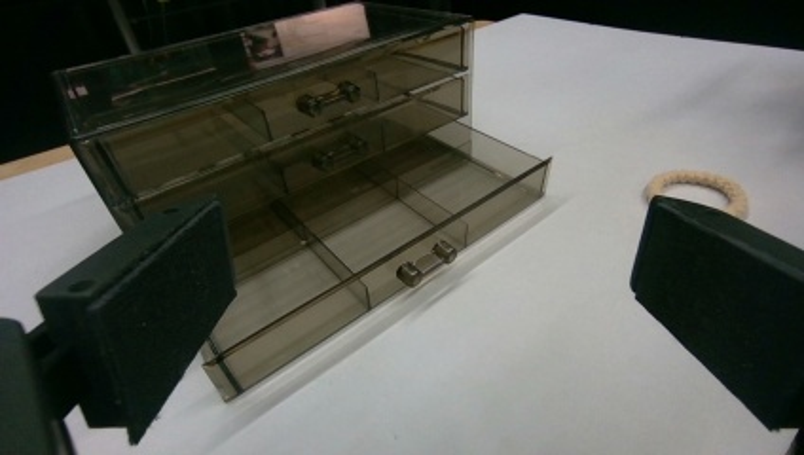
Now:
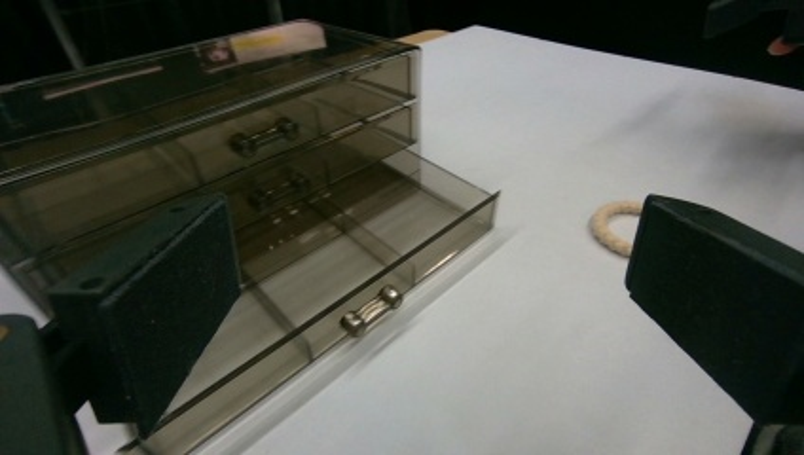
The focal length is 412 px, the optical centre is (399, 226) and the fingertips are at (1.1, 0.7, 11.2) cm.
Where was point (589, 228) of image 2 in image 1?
[644, 197]
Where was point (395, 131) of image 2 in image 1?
[445, 104]
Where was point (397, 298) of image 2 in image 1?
[451, 253]
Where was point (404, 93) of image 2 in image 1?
[457, 65]
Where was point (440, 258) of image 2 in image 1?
[493, 222]
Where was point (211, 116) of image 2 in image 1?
[281, 76]
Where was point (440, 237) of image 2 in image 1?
[492, 198]
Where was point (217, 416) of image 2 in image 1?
[285, 351]
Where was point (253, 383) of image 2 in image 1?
[316, 322]
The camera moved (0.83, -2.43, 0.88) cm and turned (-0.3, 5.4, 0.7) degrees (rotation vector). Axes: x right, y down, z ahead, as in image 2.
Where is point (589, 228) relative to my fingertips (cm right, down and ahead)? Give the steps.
Same point in image 1: (644, 197)
Lens distortion: small
Without the rotation = (644, 197) rotated by (0.3, -5.4, -0.7) degrees = (594, 194)
Parallax in y = 194 - 228 = -34 px
Pixels from centre = 194 - 226 = -32 px
Depth = (focal length * move down - pixels from centre * move ahead) / parallax = (412 * (-2.43) - (-32) * 0.88) / (-34) = (-1001.16 - (-28.16)) / (-34) = -973 / (-34) = 28.6 cm
Right of the camera = (x - centre x) * depth / focal length = (589 - 399) * 28.6 / 412 = 13.2 cm
Down from the camera = (y - centre y) * depth / focal length = (228 - 226) * 28.6 / 412 = 0.1 cm
Offset = (right, down, depth) - fingertips = (13.2, 0.1, 28.6) - (1.1, 0.7, 11.2) = (12.1, -0.6, 17.4) cm
Would the fingertips close on that exact spot? no
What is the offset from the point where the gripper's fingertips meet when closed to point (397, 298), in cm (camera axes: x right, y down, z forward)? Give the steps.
Same point in image 1: (451, 253)
Lens distortion: small
Without the rotation = (451, 253) rotated by (0.3, -5.4, -0.7) degrees = (412, 250)
Parallax in y = 250 - 298 = -48 px
Pixels from centre = 250 - 226 = 24 px
Depth = (focal length * move down - pixels from centre * move ahead) / parallax = (412 * (-2.43) - 24 * 0.88) / (-48) = (-1001.16 - 21.12) / (-48) = -1022.28 / (-48) = 21.3 cm
Right of the camera = (x - centre x) * depth / focal length = (397 - 399) * 21.3 / 412 = -0.1 cm
Down from the camera = (y - centre y) * depth / focal length = (298 - 226) * 21.3 / 412 = 3.7 cm
Offset = (right, down, depth) - fingertips = (-0.1, 3.7, 21.3) - (1.1, 0.7, 11.2) = (-1.2, 3.0, 10.1) cm
Would the fingertips close on that exact spot? no
